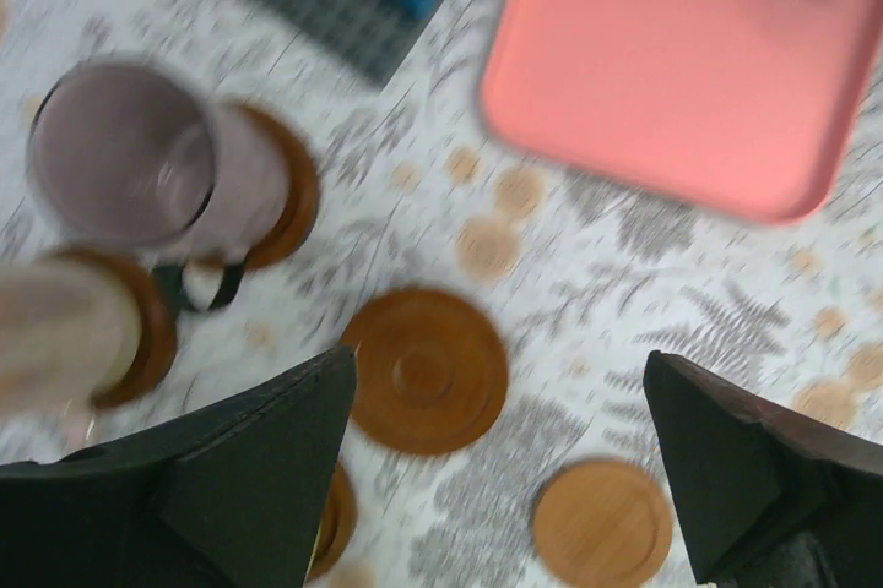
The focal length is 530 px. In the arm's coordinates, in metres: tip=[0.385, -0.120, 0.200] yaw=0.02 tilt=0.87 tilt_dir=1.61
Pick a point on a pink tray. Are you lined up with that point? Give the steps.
Pink tray: at (691, 97)
Where the gripper would land if lowered vertically: (511, 327)
Gap right in the image ≈ 0.110 m
Gap up in the image ≈ 0.144 m
Image right, in the arm's axes = (cos(yaw), sin(yaw)) = (cos(0.02), sin(0.02)) = (1.000, 0.020)
Image up, in the arm's axes = (-sin(yaw), cos(yaw)) = (-0.020, 1.000)
Move = gap right * image right + gap up * image up = 0.110 * (1.000, 0.020) + 0.144 * (-0.020, 1.000) = (0.107, 0.146) m
Target = tip + move = (0.385, -0.120) + (0.107, 0.146) = (0.492, 0.026) m
Distance to move = sqrt(0.107^2 + 0.146^2) = 0.181 m
Lined up (within 0.02 m)? 0.181 >= 0.02, so no
